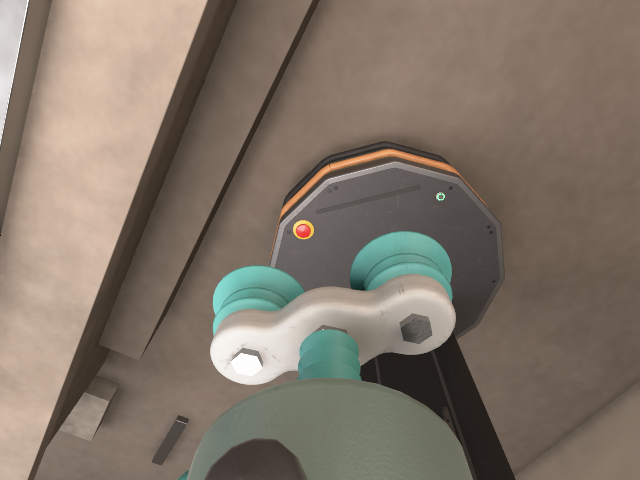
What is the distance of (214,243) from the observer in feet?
3.940

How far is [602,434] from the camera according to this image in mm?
1455

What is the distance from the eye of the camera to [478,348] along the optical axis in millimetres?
1371

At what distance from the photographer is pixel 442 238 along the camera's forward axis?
2.939 feet

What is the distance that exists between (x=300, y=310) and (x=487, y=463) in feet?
2.004

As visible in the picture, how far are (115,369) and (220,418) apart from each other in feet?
5.312

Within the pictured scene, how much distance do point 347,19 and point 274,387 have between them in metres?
1.015

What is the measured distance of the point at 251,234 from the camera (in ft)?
3.887

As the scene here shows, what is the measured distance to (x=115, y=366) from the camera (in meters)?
1.439

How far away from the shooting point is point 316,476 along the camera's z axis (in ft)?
0.167

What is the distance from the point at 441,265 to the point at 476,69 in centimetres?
100.5

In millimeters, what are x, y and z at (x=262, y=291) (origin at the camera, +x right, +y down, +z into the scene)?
(-18, 16, 123)

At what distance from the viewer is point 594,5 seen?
2.963 ft

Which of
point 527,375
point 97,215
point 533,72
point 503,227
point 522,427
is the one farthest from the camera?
point 522,427

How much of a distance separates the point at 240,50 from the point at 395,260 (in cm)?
76.0

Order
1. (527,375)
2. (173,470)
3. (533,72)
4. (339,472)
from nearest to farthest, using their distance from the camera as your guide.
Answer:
1. (339,472)
2. (533,72)
3. (527,375)
4. (173,470)

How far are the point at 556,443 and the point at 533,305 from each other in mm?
722

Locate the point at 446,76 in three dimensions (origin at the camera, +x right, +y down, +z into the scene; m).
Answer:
(0.311, -0.402, 0.977)

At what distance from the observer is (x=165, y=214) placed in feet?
3.014

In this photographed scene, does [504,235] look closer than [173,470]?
Yes

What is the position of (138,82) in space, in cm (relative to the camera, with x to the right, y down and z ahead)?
(-21.8, -19.0, 47.8)

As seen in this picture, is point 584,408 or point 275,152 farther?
point 584,408

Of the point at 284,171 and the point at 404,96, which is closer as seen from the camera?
the point at 404,96
